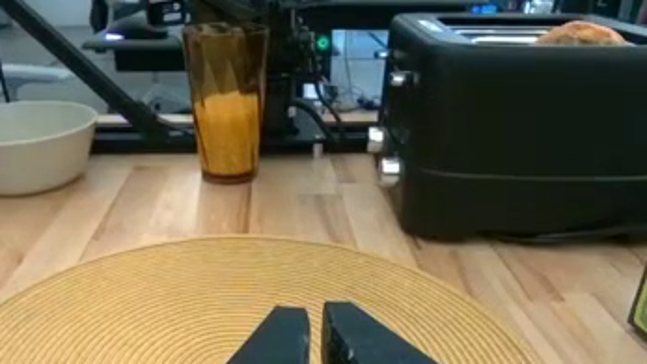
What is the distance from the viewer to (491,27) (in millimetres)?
677

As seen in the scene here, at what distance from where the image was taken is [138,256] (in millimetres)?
481

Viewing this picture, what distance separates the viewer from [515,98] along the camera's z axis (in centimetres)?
48.9

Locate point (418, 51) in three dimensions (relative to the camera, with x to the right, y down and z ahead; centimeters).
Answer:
(7.8, -10.9, 52.8)

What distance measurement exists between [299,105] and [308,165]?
0.306 feet

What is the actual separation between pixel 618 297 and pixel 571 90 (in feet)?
0.52

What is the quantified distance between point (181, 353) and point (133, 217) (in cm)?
22.2

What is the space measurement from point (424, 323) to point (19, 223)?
0.37 meters

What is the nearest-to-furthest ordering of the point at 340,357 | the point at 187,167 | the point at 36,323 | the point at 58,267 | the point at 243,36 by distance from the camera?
the point at 340,357 → the point at 36,323 → the point at 58,267 → the point at 243,36 → the point at 187,167

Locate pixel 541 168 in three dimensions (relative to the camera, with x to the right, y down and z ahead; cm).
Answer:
(17.4, -1.0, 50.9)

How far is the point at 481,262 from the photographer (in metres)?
0.50

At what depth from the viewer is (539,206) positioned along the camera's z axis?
0.52 m

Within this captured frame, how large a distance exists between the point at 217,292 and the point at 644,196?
0.36m

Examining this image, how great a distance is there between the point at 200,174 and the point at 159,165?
0.192ft

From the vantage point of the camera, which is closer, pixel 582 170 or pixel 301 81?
pixel 582 170

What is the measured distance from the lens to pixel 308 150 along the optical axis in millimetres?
745

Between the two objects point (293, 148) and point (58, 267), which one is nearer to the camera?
point (58, 267)

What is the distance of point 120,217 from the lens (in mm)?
555

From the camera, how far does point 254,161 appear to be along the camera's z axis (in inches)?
25.76

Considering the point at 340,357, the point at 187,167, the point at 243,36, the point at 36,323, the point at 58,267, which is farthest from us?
the point at 187,167

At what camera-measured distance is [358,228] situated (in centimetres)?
55.3

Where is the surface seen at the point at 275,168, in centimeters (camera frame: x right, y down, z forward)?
(-5.7, -1.4, 69.1)

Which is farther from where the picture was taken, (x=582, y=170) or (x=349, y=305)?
(x=582, y=170)
